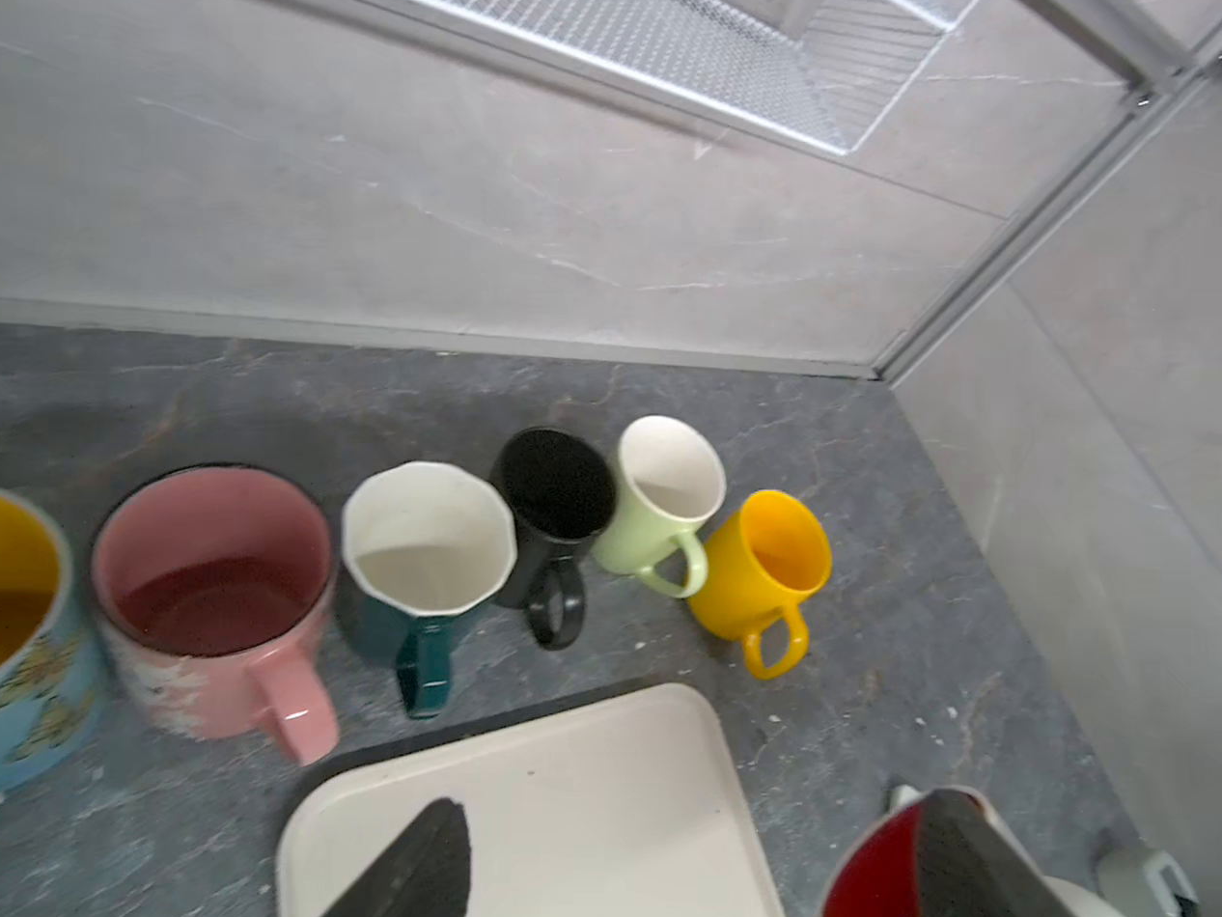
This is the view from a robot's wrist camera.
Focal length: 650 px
### Could you tell me how long the light green mug at pixel 668,466 is in the real world? Round it.
Roughly 0.12 m.

### Compute the real length of the pink mug at pixel 210,551. Round it.
Roughly 0.13 m.

### Give me the range from the camera to the pink mug at pixel 210,551. Round it.
Roughly 0.32 m.

### What is the distance between the camera and the handle at pixel 687,535? Round it.
Roughly 0.44 m.

